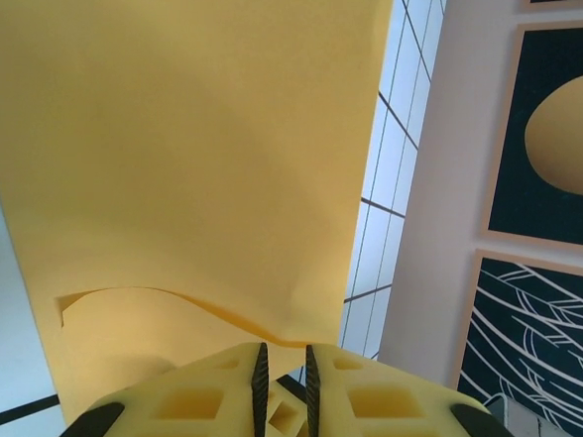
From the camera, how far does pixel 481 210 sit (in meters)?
0.589

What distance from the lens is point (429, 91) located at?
628 millimetres

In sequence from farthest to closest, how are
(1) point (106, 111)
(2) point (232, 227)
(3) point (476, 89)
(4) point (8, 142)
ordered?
(3) point (476, 89) → (2) point (232, 227) → (1) point (106, 111) → (4) point (8, 142)

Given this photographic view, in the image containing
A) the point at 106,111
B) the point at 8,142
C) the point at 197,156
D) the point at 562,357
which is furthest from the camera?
the point at 562,357

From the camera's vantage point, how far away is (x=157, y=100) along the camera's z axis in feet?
0.459

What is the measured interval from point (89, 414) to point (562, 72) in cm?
70.2

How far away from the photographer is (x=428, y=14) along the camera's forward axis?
0.495m

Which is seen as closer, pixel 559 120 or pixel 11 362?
pixel 11 362

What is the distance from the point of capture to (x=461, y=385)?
1.912ft

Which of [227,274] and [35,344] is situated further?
[227,274]

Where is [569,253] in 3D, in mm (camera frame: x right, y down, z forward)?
(382, 48, 543)

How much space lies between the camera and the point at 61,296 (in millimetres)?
121

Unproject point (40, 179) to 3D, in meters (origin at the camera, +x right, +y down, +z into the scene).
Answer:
(-0.072, -0.011, 0.109)

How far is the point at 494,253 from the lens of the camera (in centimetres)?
58.0

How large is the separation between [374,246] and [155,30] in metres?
0.360

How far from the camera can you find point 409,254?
0.615 metres

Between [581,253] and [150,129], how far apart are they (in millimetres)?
603

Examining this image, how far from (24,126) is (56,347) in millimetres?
68

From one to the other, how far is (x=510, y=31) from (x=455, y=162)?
0.215 m

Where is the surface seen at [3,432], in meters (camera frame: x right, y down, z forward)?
(-0.085, 0.063, 0.112)

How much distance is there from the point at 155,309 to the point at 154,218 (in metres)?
0.037

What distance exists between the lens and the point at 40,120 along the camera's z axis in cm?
10.6

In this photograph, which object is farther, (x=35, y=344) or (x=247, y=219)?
(x=247, y=219)
